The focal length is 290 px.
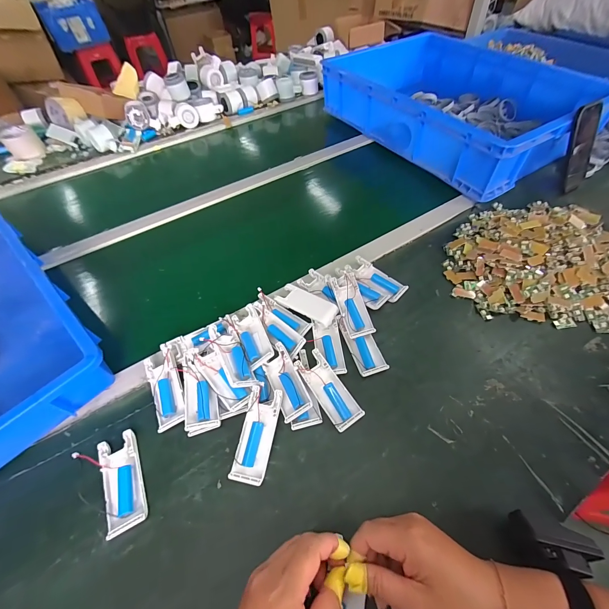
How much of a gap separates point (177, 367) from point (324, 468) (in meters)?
0.237

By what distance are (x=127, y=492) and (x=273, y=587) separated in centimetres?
20.4

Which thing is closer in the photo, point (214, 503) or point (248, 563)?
point (248, 563)

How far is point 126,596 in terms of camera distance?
286 millimetres

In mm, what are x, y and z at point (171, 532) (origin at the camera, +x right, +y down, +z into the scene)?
(-140, 243, 311)

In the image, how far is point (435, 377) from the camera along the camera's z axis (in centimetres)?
38.8

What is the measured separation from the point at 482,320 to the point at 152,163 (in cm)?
97.4

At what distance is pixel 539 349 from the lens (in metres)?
0.395

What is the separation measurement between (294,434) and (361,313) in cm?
19.3

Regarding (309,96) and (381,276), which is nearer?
(381,276)

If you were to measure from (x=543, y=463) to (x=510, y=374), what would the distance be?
110 millimetres

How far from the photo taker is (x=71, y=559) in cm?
30.5

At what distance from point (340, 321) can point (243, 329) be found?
5.75 inches

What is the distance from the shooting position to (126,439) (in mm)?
364

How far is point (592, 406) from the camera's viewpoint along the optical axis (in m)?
0.344

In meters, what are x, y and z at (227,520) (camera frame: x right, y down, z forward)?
(-0.082, 0.234, 0.313)

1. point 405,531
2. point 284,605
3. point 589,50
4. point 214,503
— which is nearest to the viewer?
point 284,605

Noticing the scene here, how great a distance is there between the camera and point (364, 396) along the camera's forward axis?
38.4 cm

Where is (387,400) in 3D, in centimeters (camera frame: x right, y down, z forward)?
(11.0, 12.7, 37.4)

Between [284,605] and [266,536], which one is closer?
[284,605]

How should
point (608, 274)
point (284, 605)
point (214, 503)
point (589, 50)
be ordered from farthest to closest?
point (589, 50)
point (608, 274)
point (214, 503)
point (284, 605)

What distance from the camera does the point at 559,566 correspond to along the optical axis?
23.2 cm

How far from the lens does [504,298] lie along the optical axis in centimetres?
44.4
